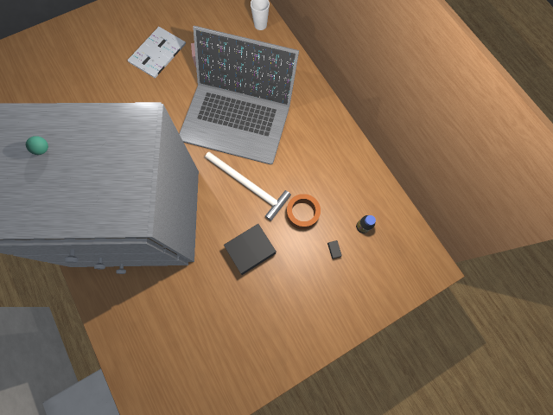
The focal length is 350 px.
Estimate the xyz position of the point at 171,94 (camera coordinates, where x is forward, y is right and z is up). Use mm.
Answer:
(1272, -385, 414)

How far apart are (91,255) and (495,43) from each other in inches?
107.74

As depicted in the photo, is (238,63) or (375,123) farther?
(375,123)

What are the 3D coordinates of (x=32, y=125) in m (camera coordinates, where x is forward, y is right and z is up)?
(0.775, -0.546, 0.183)

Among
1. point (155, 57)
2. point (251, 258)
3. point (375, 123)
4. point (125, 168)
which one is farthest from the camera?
point (375, 123)

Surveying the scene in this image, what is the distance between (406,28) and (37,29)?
1.361m

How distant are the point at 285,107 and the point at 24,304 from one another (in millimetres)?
1716

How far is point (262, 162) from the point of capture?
1.197 m

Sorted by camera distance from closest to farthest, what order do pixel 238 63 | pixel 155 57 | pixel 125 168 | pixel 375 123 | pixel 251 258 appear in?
pixel 125 168
pixel 251 258
pixel 238 63
pixel 155 57
pixel 375 123

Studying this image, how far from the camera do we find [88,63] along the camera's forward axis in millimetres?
1302

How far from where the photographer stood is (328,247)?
1122mm

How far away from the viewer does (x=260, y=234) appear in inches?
42.64

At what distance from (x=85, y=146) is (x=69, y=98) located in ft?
2.143

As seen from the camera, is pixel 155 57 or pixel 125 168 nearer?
pixel 125 168

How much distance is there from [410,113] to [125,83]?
41.64 inches

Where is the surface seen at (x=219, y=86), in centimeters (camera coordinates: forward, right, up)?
(125.3, -20.8, 43.9)

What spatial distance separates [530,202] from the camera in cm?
98.9

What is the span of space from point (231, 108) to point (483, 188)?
2.940ft

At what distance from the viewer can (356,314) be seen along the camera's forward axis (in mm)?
1070

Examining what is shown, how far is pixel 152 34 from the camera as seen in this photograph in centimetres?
133.3

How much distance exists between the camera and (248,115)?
4.066 ft

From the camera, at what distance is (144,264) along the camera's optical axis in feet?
3.484
